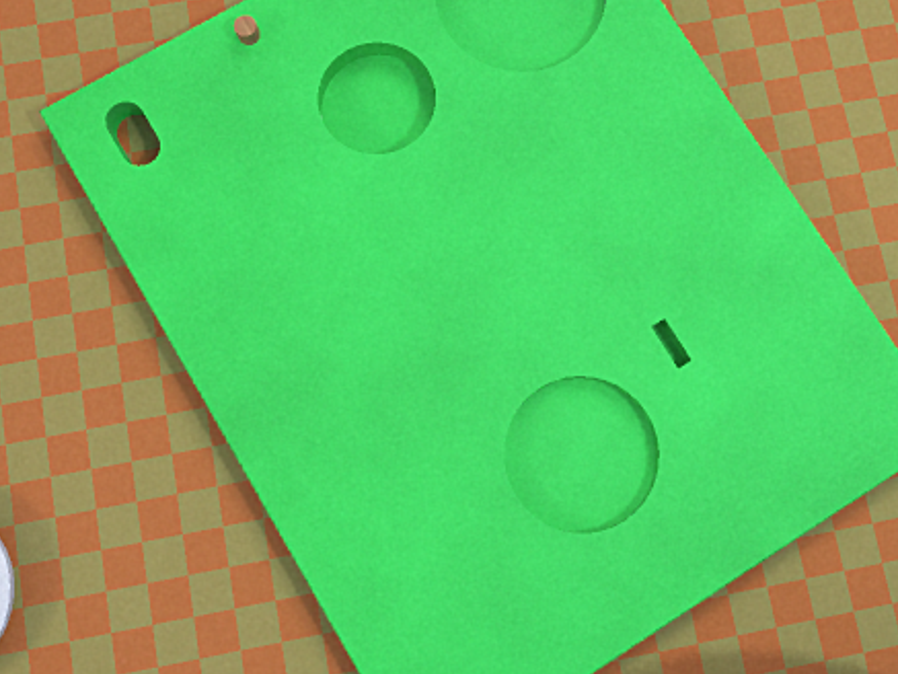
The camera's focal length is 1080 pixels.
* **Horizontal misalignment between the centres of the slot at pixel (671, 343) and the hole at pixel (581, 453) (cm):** 4.0 centimeters
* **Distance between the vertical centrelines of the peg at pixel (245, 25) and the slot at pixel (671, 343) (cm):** 15.2 centimeters
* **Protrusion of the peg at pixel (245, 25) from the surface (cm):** 0.6 centimeters
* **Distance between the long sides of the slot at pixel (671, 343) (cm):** 0.5 centimeters
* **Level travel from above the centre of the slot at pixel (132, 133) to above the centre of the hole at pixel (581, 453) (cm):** 15.7 centimeters
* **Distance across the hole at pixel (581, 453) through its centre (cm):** 4.3 centimeters
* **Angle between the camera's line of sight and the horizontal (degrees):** 81°
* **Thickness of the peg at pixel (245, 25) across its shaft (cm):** 0.6 centimeters
